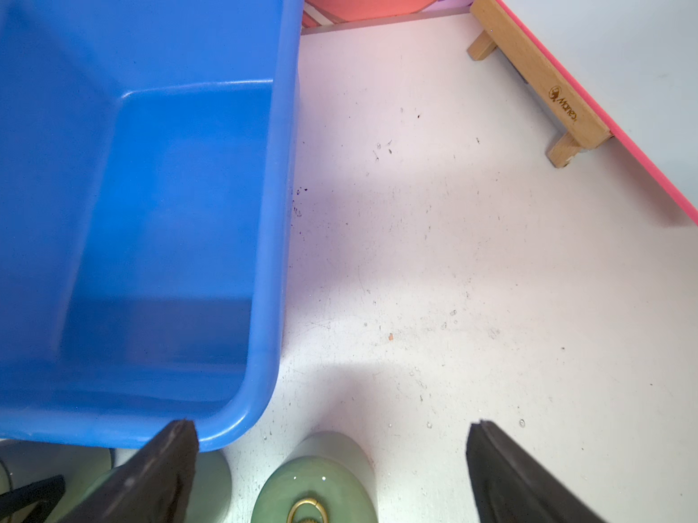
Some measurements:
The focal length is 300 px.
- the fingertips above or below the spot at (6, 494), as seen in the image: Above.
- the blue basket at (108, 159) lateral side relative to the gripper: Left.
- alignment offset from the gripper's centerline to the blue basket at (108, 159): Left: 29.5 centimetres, up: 3.2 centimetres.
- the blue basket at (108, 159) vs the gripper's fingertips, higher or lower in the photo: Higher.
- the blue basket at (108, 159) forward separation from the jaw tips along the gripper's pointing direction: 33.4 centimetres.
